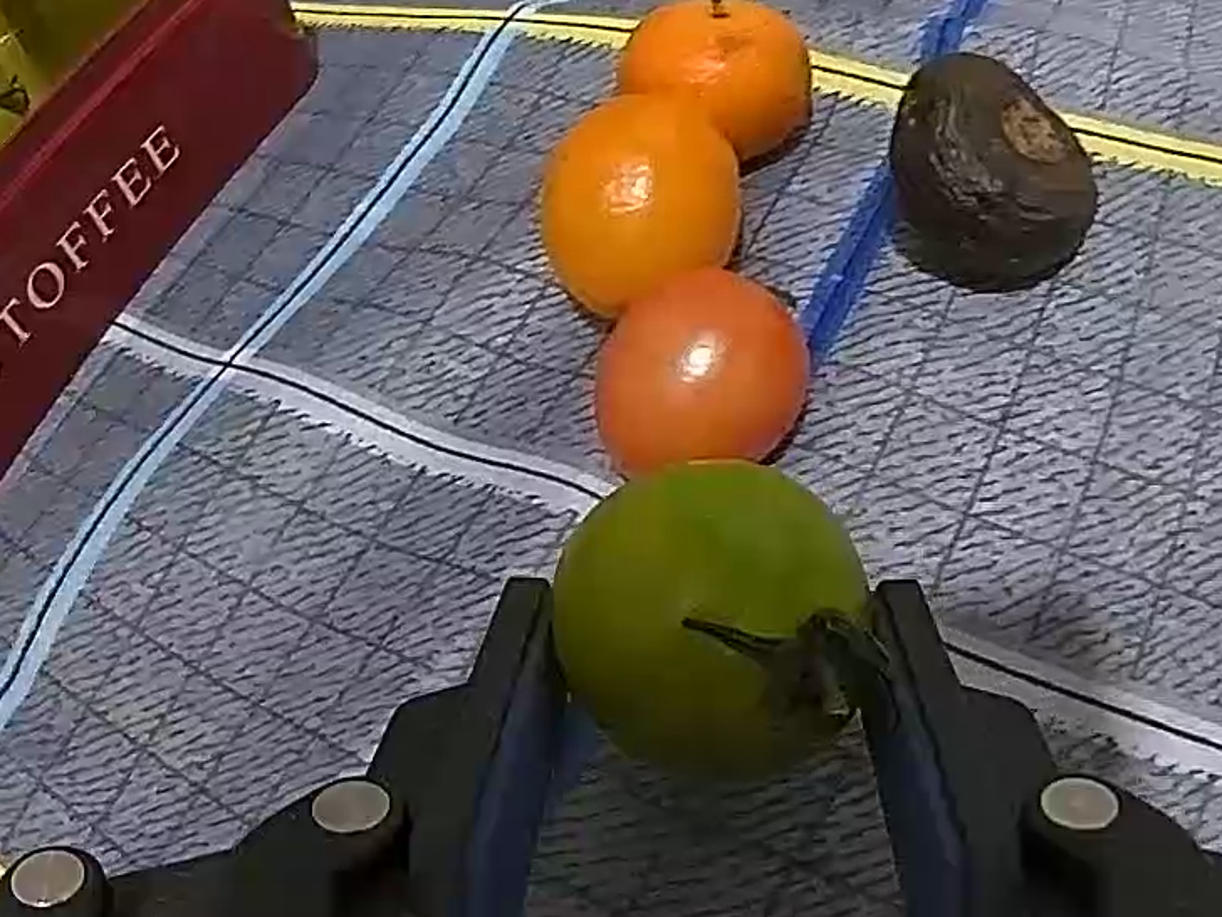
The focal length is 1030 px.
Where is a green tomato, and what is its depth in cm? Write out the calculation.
Location: (737, 550)
Edges: (710, 462), (710, 776)
Apparent size = 776 − 462 = 314 px
Real size ≈ 3.3 cm
Depth = focal length × real size / apparent size = 1030 × 3.3 / 314 = 10.8 cm
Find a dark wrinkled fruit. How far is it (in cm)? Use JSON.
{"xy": [989, 170], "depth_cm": 16.1}
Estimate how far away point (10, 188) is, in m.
0.17
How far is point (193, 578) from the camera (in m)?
0.16
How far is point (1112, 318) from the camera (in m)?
0.17
